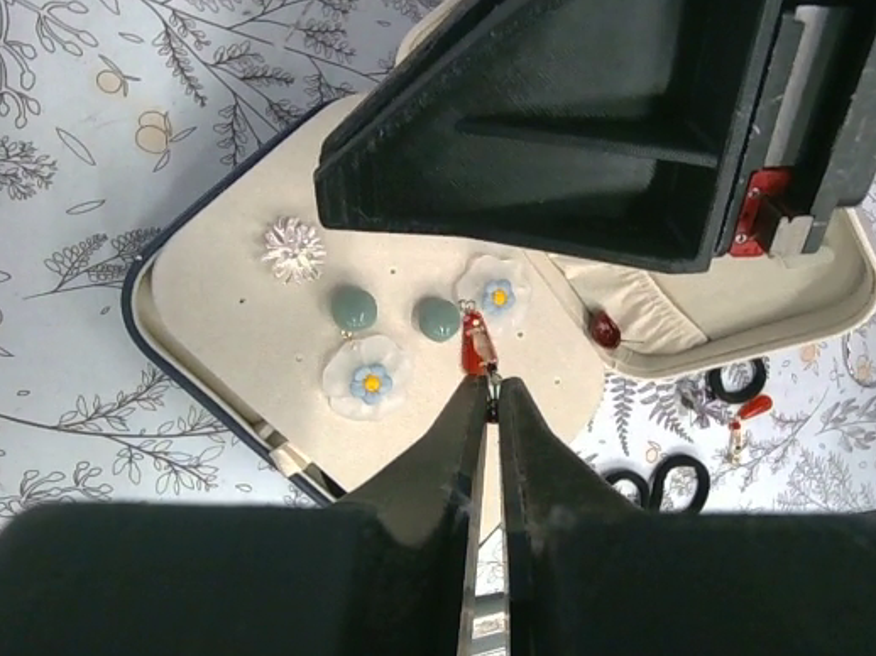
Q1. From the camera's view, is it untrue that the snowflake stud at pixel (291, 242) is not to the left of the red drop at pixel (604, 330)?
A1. yes

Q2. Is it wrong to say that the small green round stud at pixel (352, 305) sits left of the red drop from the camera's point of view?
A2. no

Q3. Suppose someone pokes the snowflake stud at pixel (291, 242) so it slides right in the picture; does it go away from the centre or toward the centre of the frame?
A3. toward the centre

